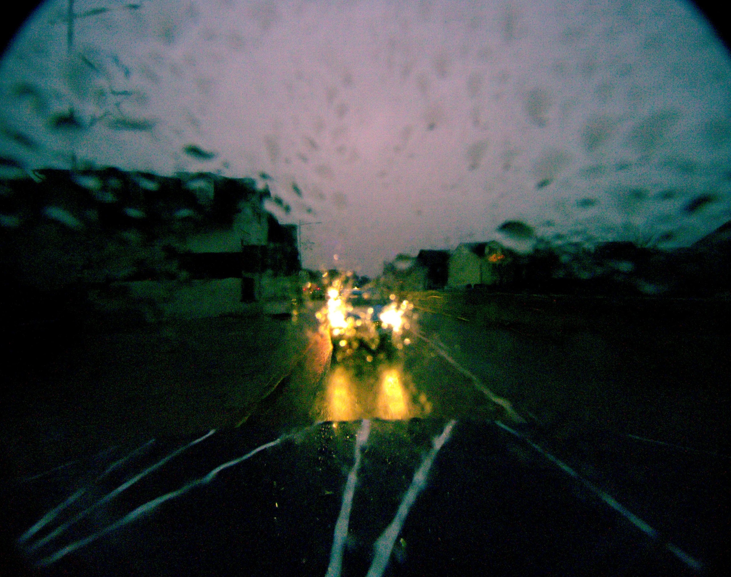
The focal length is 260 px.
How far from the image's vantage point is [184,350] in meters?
7.23

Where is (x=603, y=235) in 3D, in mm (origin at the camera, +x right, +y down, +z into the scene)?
(14720, -3479, 15957)

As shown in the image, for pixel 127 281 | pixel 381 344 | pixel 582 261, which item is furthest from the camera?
pixel 582 261

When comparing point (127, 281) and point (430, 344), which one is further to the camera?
point (127, 281)

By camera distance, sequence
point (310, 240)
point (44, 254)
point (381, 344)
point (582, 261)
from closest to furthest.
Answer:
point (381, 344) < point (44, 254) < point (310, 240) < point (582, 261)

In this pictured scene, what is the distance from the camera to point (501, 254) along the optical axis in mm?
43719

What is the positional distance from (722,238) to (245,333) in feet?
140

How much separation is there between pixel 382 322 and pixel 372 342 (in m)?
0.59

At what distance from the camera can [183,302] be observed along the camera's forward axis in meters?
13.6

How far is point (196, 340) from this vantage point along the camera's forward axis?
8382 millimetres

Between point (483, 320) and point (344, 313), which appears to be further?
point (483, 320)

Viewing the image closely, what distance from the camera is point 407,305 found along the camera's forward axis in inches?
886

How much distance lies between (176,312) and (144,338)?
578 centimetres

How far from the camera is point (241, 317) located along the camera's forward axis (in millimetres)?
14003

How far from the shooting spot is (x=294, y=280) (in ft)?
115

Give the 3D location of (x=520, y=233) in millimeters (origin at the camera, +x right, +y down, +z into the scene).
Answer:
(23526, -8890, 39297)

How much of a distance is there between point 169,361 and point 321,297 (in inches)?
1204

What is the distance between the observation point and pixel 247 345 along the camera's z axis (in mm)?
7924

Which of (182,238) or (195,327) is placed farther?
(182,238)

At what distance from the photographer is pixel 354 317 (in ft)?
21.3

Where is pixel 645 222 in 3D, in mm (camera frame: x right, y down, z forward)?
(15666, -3879, 14450)

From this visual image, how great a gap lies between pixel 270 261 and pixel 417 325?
27.4 ft

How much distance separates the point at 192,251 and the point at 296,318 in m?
8.64
